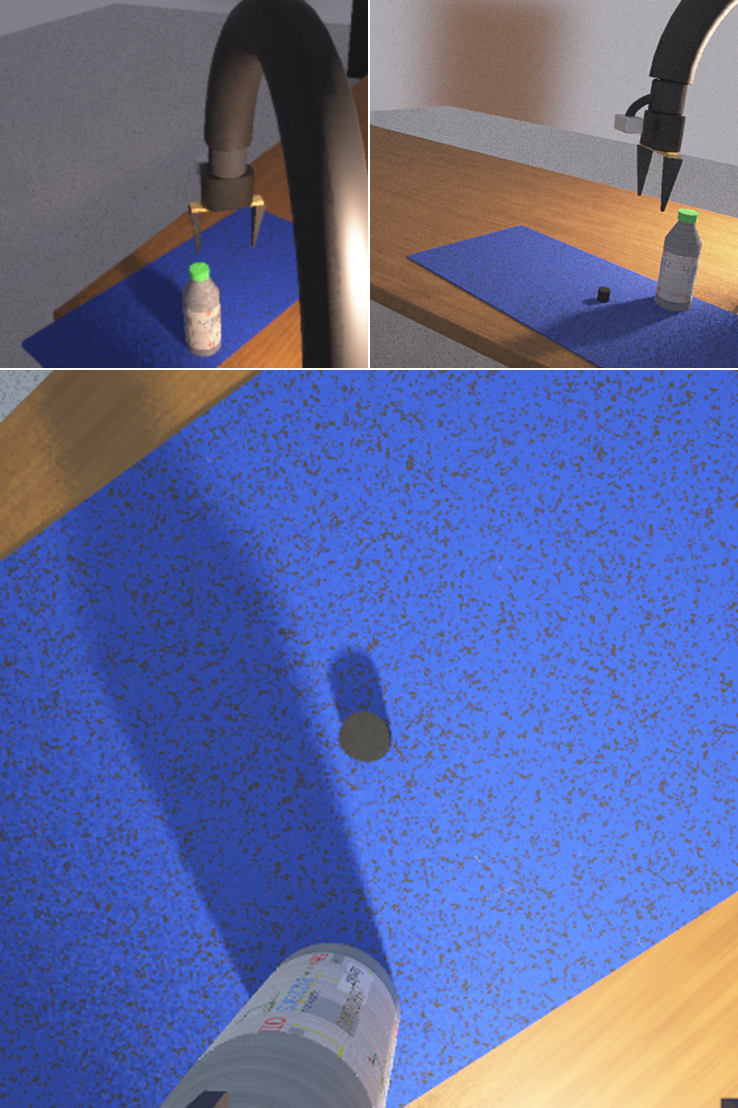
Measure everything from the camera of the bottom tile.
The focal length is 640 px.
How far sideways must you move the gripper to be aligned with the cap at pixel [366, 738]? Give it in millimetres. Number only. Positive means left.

30

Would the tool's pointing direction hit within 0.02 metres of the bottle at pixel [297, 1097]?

no

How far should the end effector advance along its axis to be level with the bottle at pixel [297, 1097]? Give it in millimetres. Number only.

37

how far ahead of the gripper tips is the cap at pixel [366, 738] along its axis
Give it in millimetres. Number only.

135

